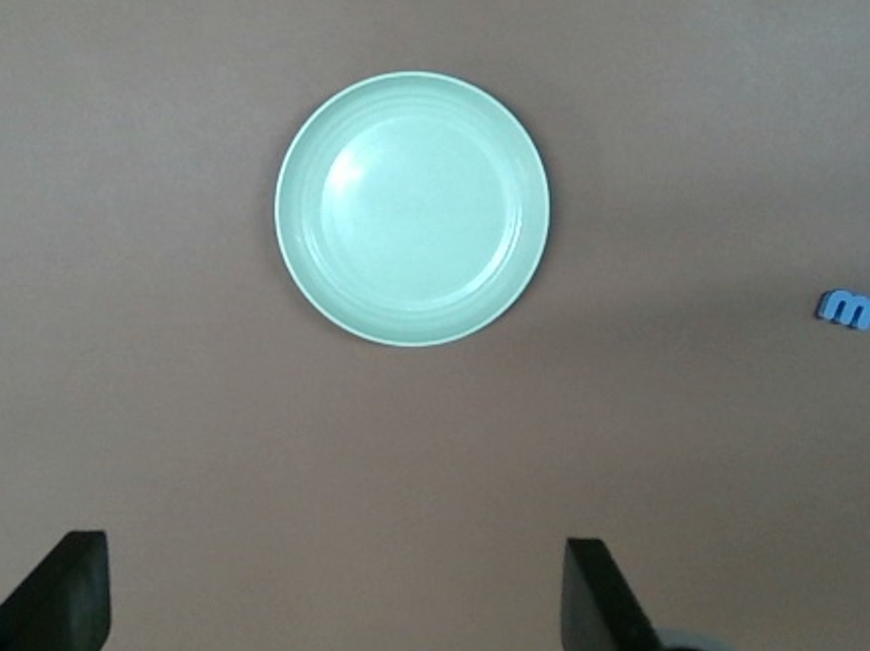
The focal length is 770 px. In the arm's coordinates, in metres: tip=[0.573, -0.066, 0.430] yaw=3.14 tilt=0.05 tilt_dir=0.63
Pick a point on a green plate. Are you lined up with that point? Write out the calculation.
Green plate: at (413, 186)
Spot straight below the gripper: (396, 300)
Error right in the picture ≈ 0.014 m
Error up in the picture ≈ 0.086 m
Picture right, in the arm's axes = (cos(yaw), sin(yaw)) = (cos(3.14), sin(3.14)) = (-1.000, 0.002)
Picture up, in the arm's axes = (-sin(yaw), cos(yaw)) = (-0.002, -1.000)
Move = error right × picture right + error up × picture up = 0.014 × (-1.000, 0.002) + 0.086 × (-0.002, -1.000) = (-0.014, -0.086) m
Target = tip + move = (0.573, -0.066) + (-0.014, -0.086) = (0.559, -0.152) m
Length of the move = √((-0.014)² + (-0.086)²) = 0.087 m
Lined up (within 0.02 m)? 0.087 ≥ 0.02, so no
